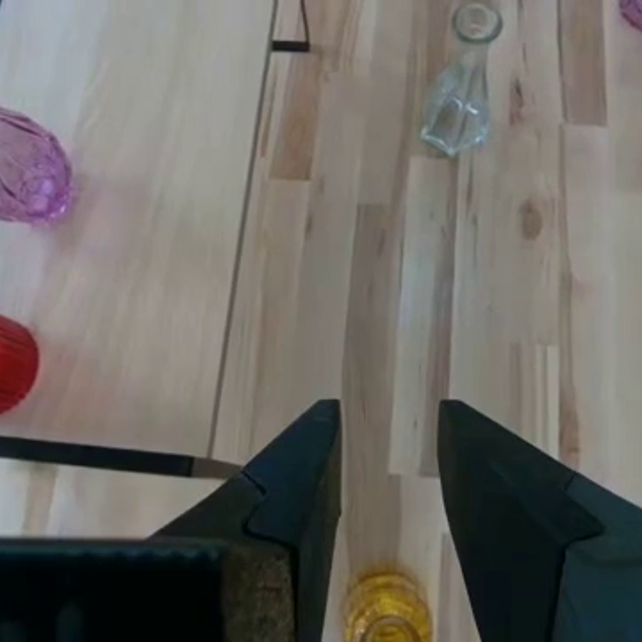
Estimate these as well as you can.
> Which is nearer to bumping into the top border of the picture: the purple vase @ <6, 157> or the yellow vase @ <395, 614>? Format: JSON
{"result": "the purple vase"}
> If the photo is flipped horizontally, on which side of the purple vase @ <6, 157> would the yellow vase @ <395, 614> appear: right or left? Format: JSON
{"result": "left"}
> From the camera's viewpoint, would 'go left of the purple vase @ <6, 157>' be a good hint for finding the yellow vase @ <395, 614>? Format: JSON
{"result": "no"}
